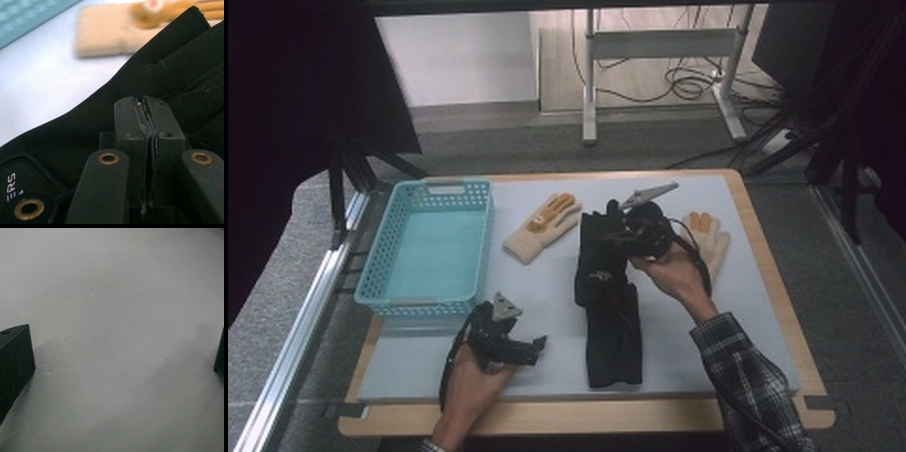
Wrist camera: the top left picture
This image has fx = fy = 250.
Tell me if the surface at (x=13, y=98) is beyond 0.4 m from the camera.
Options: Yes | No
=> No
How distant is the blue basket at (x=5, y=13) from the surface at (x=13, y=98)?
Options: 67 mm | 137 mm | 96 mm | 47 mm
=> 96 mm
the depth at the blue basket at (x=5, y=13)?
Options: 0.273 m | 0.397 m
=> 0.273 m
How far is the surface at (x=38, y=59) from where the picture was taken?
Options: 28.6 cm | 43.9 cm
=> 28.6 cm
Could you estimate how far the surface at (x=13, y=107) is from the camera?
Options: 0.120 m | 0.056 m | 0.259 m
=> 0.259 m
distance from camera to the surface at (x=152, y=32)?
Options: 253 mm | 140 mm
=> 253 mm
